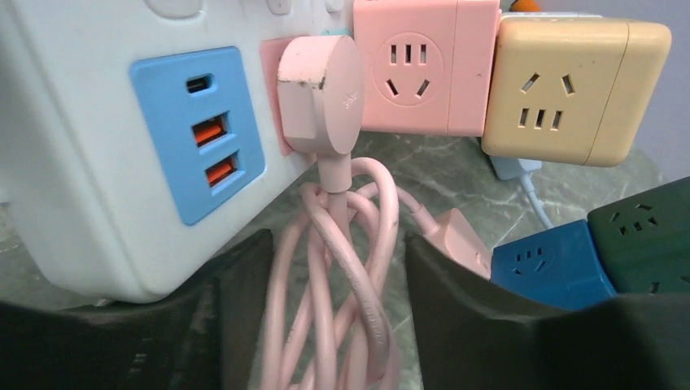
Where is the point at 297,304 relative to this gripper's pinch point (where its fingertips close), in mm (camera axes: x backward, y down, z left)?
(-65, 49, 27)

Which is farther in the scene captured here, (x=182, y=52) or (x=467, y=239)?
(x=467, y=239)

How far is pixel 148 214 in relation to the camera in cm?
6.6

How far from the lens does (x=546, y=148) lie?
0.150 m

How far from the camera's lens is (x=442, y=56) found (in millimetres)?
145

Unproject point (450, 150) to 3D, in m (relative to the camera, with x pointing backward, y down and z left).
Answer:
(-0.329, -0.040, -0.092)

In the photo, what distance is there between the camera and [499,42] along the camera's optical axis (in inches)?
5.58

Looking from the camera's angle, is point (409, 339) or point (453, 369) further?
point (409, 339)

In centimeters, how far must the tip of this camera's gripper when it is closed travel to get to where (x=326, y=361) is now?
4.9

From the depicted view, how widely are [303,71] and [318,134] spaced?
18 millimetres

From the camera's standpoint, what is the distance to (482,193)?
32.8cm

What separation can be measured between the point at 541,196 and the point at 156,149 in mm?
387

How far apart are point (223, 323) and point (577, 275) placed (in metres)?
0.176

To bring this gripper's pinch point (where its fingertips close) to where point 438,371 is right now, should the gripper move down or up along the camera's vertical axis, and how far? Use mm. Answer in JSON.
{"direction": "down", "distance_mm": 25}

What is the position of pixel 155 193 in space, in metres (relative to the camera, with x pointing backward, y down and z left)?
(-0.067, 0.000, 0.037)

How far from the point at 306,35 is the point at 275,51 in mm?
20

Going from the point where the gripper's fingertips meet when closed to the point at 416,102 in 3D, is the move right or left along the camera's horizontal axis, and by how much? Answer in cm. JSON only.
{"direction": "right", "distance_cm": 3.4}

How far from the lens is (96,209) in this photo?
0.189 ft

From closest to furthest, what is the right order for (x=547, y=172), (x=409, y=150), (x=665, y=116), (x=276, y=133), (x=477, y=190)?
(x=276, y=133) < (x=409, y=150) < (x=477, y=190) < (x=547, y=172) < (x=665, y=116)

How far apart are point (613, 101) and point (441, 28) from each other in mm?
72

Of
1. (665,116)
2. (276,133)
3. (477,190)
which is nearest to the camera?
(276,133)

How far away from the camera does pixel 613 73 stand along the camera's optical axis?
0.428ft

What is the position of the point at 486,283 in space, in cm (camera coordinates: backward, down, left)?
(-8.9, 2.3, -3.4)

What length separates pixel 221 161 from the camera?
86 millimetres

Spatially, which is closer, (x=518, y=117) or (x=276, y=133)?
(x=276, y=133)

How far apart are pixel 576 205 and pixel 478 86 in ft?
1.075

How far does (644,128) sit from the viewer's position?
51.5 cm
